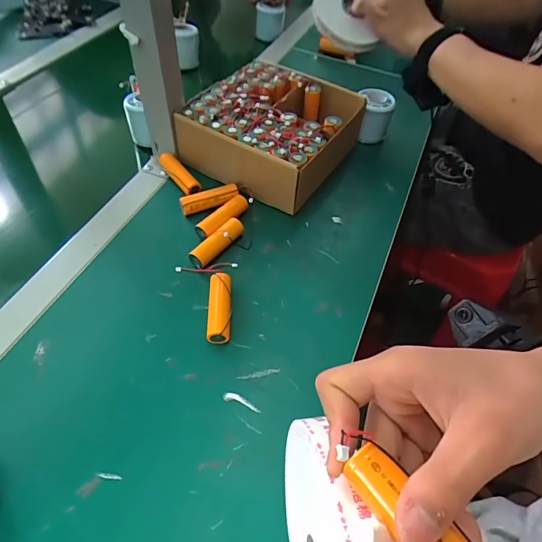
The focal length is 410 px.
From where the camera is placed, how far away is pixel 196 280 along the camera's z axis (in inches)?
17.18

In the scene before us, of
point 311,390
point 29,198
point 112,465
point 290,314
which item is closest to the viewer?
point 112,465

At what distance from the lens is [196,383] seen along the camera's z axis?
0.37m

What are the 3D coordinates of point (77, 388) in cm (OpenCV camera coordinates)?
(-17.3, 10.5, 36.3)

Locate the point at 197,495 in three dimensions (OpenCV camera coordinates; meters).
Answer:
(-0.058, 0.175, 0.318)

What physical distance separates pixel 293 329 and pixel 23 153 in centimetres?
62.2

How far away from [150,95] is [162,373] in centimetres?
32.7

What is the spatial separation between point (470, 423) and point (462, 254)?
64.3 cm

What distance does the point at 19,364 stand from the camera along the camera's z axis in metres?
0.37

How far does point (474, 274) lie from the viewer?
76.8 centimetres

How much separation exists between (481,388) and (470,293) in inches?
27.08

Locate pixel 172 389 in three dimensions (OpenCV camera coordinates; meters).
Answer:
(-0.088, 0.106, 0.363)

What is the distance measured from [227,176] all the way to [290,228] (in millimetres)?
107

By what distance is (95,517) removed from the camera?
12.02 inches

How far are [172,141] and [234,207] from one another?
0.431 feet

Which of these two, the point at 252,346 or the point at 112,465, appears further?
the point at 252,346

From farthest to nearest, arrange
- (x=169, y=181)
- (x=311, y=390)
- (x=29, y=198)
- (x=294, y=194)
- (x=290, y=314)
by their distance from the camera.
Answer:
(x=29, y=198) > (x=169, y=181) > (x=294, y=194) > (x=290, y=314) > (x=311, y=390)

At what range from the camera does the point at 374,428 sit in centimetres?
20.1

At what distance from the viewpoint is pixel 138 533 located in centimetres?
30.2

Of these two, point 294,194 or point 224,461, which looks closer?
point 224,461

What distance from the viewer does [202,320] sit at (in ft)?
1.35

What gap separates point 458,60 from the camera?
0.49 meters

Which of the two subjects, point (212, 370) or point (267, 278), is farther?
point (267, 278)
